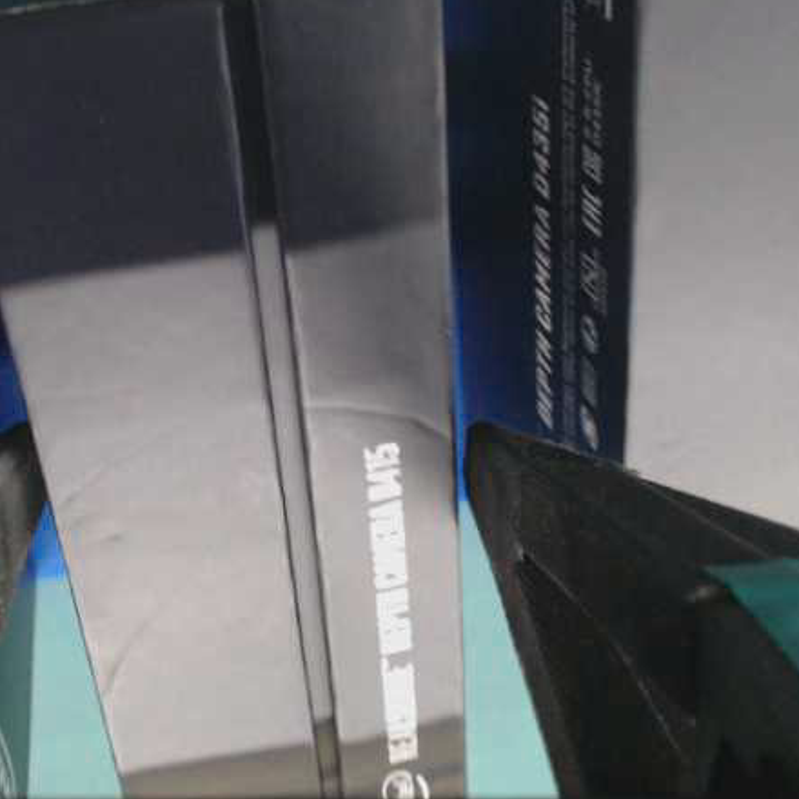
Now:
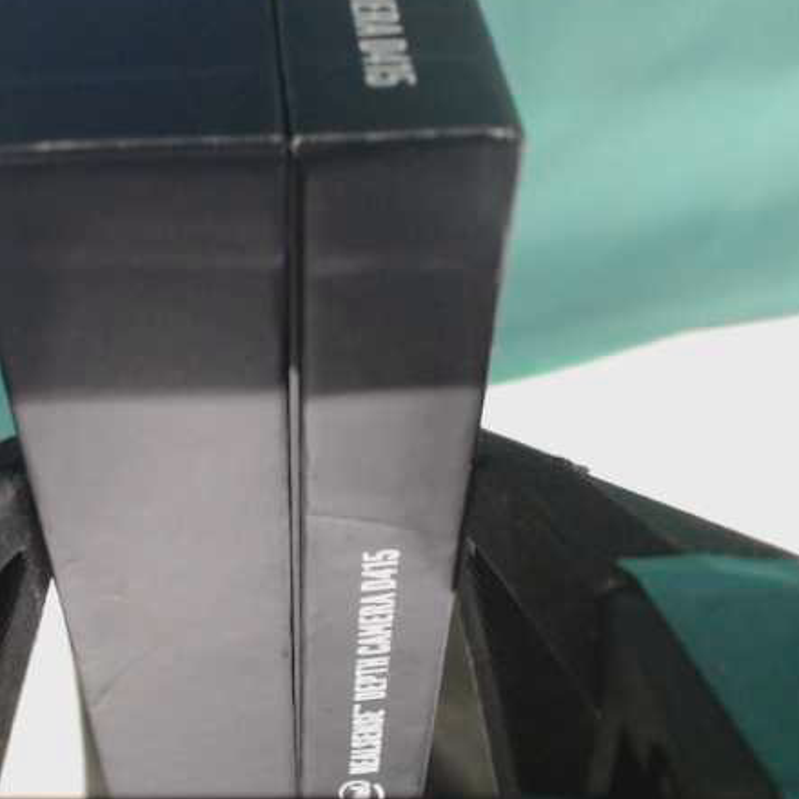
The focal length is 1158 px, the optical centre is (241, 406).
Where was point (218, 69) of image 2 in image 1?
out of view
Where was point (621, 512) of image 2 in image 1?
on the gripper
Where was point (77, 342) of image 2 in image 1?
moved
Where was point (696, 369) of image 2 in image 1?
out of view
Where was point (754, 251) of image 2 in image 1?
out of view
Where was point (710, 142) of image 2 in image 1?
out of view
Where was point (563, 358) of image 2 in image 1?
out of view
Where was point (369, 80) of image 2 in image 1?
out of view
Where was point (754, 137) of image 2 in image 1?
out of view
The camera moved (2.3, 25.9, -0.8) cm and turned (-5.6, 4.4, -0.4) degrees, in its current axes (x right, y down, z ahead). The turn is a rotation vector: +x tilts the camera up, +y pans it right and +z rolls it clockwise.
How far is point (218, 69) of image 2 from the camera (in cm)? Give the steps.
Same point in image 1: out of view, so can't triangulate
Depth ≈ 10.9 cm
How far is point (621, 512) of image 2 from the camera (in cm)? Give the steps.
Same point in image 1: it moves with the camera, so can't triangulate
Depth ≈ 11.7 cm
